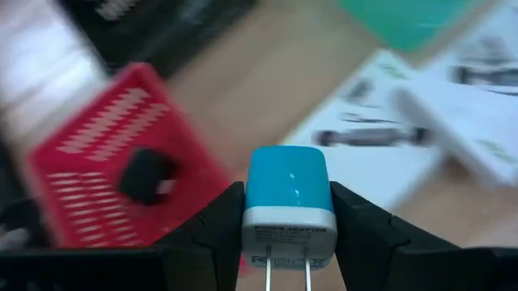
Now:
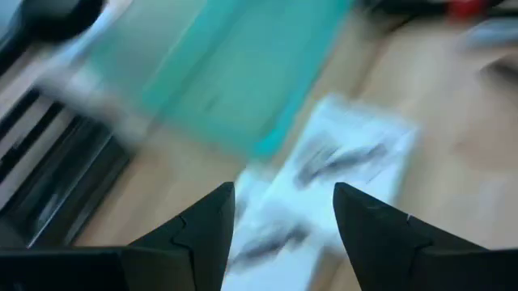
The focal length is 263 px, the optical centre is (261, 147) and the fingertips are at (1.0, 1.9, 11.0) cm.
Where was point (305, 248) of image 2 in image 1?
[424, 150]
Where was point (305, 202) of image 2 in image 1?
[454, 106]
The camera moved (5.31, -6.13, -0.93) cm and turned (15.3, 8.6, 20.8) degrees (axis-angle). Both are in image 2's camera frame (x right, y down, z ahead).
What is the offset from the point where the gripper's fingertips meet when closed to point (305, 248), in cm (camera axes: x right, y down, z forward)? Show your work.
In image 1: (424, 150)
Lens distortion: small
Without the rotation = (424, 150) rotated by (-15.3, -8.6, -20.8) degrees = (379, 169)
Disparity in y = 169 − 248 = -79 px
Pixels from centre = 169 − 147 = 22 px
Depth = (focal length × move down − pixels from centre × move ahead) / disparity = (263 × (-6.13) − 22 × (-0.93)) / (-79) = (-1612.19 − (-20.46)) / (-79) = -1591.73 / (-79) = 20.1 cm
Right of the camera = (x − centre x) × depth / focal length = (305 − 261) × 20.1 / 263 = 3.4 cm
Down from the camera = (y − centre y) × depth / focal length = (248 − 147) × 20.1 / 263 = 7.7 cm
Offset = (right, down, depth) − fingertips = (3.4, 7.7, 20.1) − (1.0, 1.9, 11.0) = (2.4, 5.8, 9.1) cm
Between the fingers? no
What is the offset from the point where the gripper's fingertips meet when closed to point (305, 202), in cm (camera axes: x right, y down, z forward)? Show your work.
In image 1: (454, 106)
Lens distortion: small
Without the rotation = (454, 106) rotated by (-15.3, -8.6, -20.8) degrees = (383, 124)
Disparity in x = 383 − 305 = 78 px
Pixels from centre = 383 − 261 = 122 px
Depth = (focal length × move right − pixels from centre × move ahead) / disparity = (263 × 5.31 − 122 × (-0.93)) / 78 = (1396.53 − (-113.46)) / 78 = 1509.99 / 78 = 19.4 cm
Right of the camera = (x − centre x) × depth / focal length = (305 − 261) × 19.4 / 263 = 3.2 cm
Down from the camera = (y − centre y) × depth / focal length = (202 − 147) × 19.4 / 263 = 4.1 cm
Offset = (right, down, depth) − fingertips = (3.2, 4.1, 19.4) − (1.0, 1.9, 11.0) = (2.2, 2.2, 8.4) cm
Between the fingers? no
